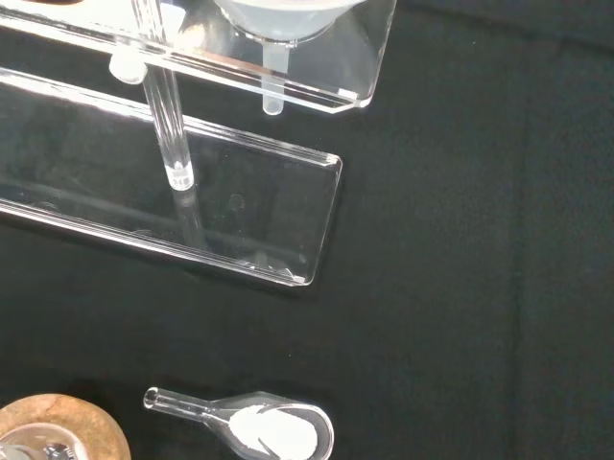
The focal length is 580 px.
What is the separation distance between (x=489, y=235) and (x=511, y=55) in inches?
6.09

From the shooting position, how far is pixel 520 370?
35.8 cm

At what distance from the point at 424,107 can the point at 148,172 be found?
0.655 ft

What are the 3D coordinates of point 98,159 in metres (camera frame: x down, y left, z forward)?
(-0.046, 0.137, 0.381)

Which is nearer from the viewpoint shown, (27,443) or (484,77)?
(27,443)

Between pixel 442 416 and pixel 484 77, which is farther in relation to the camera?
pixel 484 77

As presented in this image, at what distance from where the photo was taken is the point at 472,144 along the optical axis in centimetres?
41.8

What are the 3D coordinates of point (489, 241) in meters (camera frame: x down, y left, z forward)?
(0.007, -0.119, 0.389)

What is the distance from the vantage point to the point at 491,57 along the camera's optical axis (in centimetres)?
45.0

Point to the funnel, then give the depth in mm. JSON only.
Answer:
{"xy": [279, 23], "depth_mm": 188}

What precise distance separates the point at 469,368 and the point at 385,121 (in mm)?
178

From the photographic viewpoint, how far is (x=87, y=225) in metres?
0.364

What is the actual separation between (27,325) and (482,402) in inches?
10.52

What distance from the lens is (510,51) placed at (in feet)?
1.490

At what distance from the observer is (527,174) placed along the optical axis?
41.3 centimetres

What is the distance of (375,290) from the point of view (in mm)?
368

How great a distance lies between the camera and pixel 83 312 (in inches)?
13.54
